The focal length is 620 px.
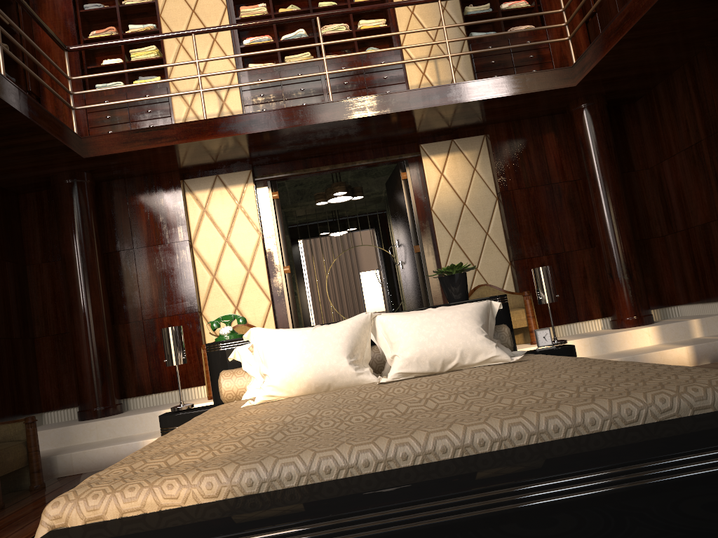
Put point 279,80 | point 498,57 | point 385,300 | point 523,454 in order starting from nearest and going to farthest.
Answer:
point 523,454
point 279,80
point 498,57
point 385,300

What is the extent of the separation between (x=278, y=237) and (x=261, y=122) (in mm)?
1159

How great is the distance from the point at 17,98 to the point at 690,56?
182 inches

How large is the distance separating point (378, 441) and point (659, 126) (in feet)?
16.3

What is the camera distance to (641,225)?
17.7 feet

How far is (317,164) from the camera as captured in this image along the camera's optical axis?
5589mm

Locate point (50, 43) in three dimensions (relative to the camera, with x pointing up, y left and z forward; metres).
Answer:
(2.00, 2.75, 5.53)

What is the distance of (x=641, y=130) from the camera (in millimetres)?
5492

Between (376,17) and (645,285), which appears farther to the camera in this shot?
(376,17)

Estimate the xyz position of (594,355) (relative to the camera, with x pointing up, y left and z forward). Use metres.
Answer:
(-0.64, -1.75, 4.61)

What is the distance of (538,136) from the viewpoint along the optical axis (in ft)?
17.9

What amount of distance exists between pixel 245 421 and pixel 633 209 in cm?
463

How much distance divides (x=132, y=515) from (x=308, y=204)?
20.1ft

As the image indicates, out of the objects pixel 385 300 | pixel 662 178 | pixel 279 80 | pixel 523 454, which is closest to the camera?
pixel 523 454

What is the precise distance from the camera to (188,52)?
5513 millimetres

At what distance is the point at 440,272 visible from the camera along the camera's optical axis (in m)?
3.21

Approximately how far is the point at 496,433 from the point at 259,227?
4.39 m

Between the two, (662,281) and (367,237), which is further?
(367,237)

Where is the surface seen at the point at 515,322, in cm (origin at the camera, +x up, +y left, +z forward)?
(-42, -124, 491)

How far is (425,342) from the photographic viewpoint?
234 cm

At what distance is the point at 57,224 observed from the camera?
489cm

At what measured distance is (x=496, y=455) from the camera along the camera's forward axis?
1.13 meters

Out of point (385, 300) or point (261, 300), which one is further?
point (385, 300)
